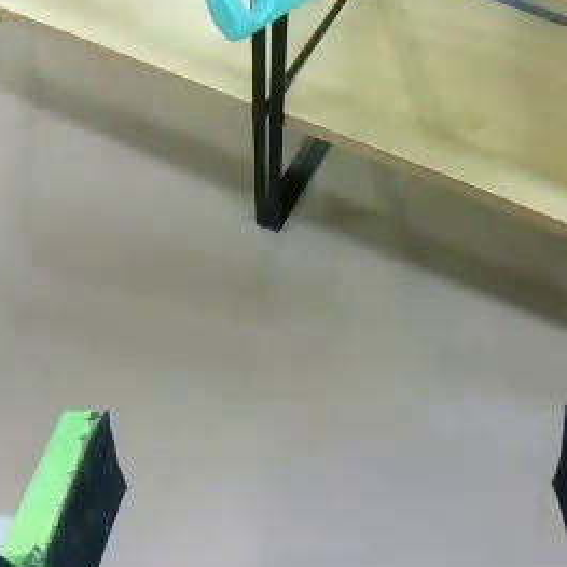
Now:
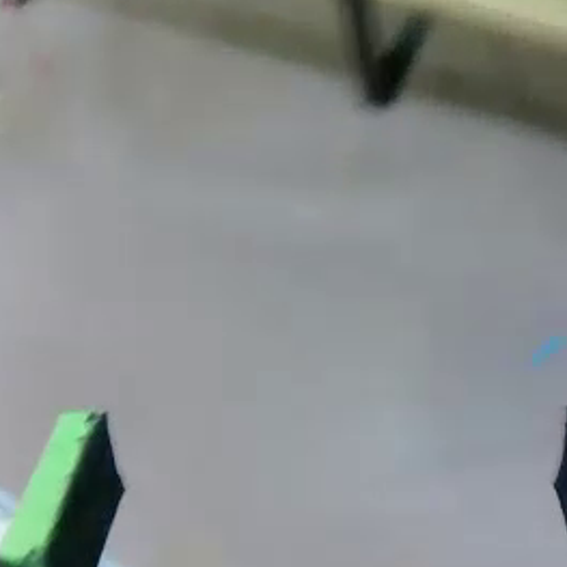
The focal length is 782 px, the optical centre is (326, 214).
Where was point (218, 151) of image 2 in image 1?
[114, 254]
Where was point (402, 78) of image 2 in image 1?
[295, 202]
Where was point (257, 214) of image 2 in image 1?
[146, 318]
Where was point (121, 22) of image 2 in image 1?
[34, 114]
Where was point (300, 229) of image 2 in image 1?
[186, 337]
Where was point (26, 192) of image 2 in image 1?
out of view
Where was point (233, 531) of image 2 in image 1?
out of view
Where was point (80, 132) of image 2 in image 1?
out of view
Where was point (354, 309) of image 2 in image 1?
[231, 418]
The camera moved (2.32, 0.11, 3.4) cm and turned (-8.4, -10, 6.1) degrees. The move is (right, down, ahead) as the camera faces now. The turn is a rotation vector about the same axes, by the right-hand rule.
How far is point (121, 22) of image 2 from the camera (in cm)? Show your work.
In image 1: (34, 114)
Lens distortion: too large to triangulate
Depth by eye ~ 73.7 cm
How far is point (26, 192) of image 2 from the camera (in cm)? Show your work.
In image 1: out of view, so can't triangulate
Depth by eye ~ 67.2 cm
